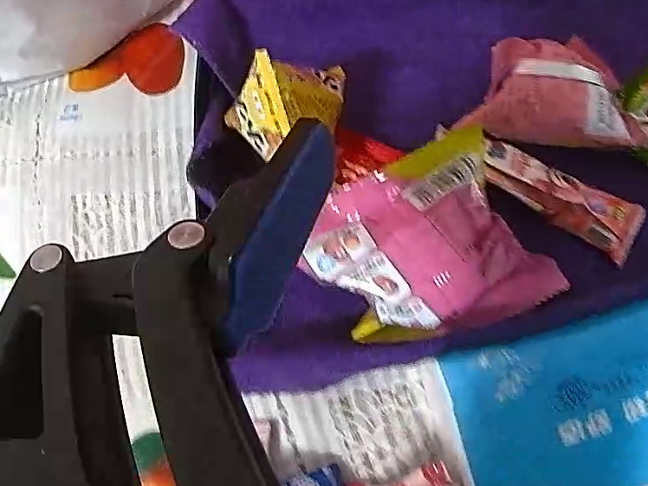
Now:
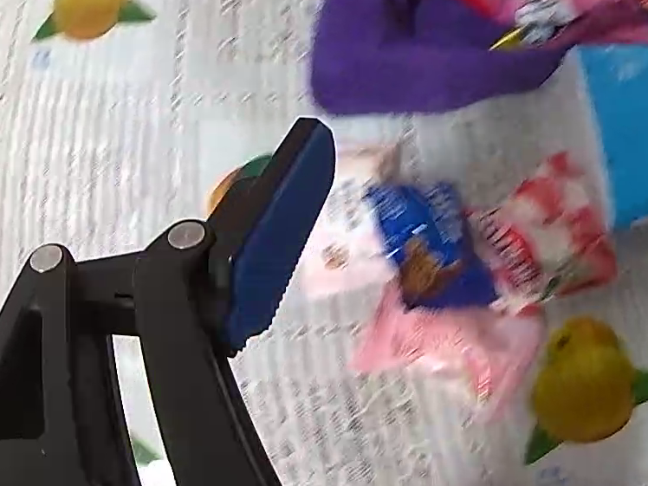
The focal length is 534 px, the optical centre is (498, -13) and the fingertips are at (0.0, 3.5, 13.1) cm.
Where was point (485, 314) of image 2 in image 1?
out of view
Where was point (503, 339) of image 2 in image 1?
out of view
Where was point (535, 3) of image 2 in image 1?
[390, 309]
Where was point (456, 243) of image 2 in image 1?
out of view
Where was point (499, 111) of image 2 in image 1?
[375, 383]
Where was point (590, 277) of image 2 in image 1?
out of view
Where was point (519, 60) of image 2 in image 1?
[381, 360]
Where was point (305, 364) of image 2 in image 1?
out of view
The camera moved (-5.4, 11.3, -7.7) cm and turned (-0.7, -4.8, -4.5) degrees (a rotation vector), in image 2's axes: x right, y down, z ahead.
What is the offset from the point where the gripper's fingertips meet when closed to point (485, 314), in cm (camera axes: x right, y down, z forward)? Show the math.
In image 1: out of view, so can't triangulate
Estimated depth: about 19.9 cm
Right of the camera: about -0.6 cm
Down from the camera: about 14.1 cm
From the fingertips = (right, down, depth) - fingertips = (-0.6, 14.1, 19.9) - (0.0, 3.5, 13.1) = (-0.6, 10.6, 6.8) cm
Would closing now pinch that exact spot? no
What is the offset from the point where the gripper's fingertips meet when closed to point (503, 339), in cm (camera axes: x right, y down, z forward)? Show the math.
In image 1: out of view, so can't triangulate
Estimated depth: about 19.0 cm
Right of the camera: about 0.2 cm
Down from the camera: about 14.9 cm
From the fingertips = (right, down, depth) - fingertips = (0.2, 14.9, 19.0) - (0.0, 3.5, 13.1) = (0.2, 11.4, 5.9) cm
Would closing now pinch that exact spot? no
